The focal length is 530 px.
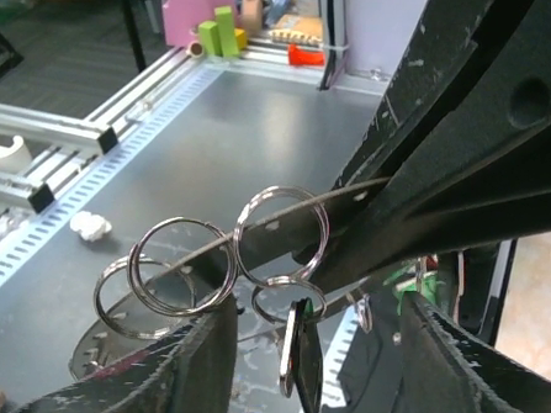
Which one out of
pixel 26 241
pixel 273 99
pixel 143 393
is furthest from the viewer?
pixel 273 99

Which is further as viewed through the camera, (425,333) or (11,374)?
(11,374)

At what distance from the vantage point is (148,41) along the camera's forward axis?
2797 millimetres

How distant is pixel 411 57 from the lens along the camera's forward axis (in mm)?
119

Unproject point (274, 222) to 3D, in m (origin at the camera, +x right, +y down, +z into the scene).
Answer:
(0.000, 0.004, 0.125)

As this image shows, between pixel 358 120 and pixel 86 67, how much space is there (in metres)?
2.373

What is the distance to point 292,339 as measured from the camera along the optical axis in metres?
0.132

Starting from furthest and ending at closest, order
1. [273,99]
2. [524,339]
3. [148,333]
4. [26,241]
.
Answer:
[273,99] → [26,241] → [524,339] → [148,333]

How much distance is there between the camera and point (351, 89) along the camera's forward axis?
0.769 m

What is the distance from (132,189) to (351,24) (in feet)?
1.238

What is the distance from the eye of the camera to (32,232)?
2.030ft

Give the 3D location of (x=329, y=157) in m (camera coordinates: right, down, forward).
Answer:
(0.068, -0.060, 0.655)

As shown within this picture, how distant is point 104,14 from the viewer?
325.4cm

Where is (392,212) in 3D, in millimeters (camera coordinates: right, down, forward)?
(28, 2, 126)

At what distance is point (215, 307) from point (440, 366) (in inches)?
2.11

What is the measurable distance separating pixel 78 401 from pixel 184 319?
4.9 cm

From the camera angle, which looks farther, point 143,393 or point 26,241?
point 26,241

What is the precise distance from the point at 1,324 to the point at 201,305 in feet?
1.555

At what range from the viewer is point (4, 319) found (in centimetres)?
52.7

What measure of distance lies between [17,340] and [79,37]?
2868 millimetres

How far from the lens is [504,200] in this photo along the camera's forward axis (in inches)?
4.96

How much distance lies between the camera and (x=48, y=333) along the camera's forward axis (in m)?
0.507

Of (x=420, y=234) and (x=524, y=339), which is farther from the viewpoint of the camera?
(x=524, y=339)
